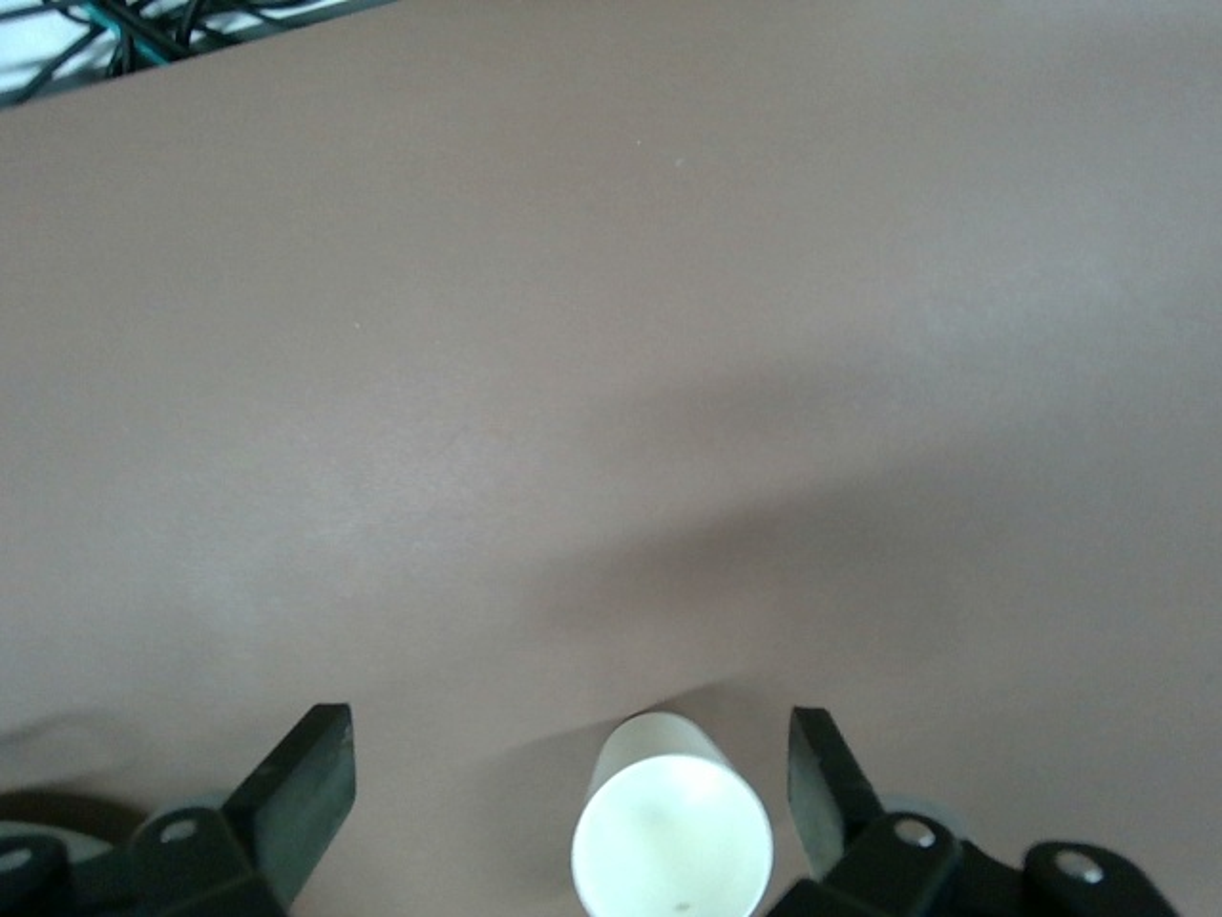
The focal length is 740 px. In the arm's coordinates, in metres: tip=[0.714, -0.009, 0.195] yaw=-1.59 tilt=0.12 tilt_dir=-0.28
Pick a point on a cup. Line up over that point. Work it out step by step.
Cup: at (673, 839)
Going straight down, the gripper lands at: (585, 605)
Error right in the picture ≈ 0.035 m
Error up in the picture ≈ -0.091 m
Picture right, in the arm's axes = (cos(yaw), sin(yaw)) = (cos(-1.59), sin(-1.59)) = (-0.019, -1.000)
Picture up, in the arm's axes = (-sin(yaw), cos(yaw)) = (1.000, -0.019)
Move = error right * picture right + error up * picture up = 0.035 * (-0.019, -1.000) + (-0.091) * (1.000, -0.019) = (-0.092, -0.033) m
Goal = tip + move = (0.714, -0.009) + (-0.092, -0.033) = (0.622, -0.042) m
Distance to move = sqrt((-0.092)^2 + (-0.033)^2) = 0.098 m
Lined up before moving (within 0.02 m)? 0.098 >= 0.02, so no
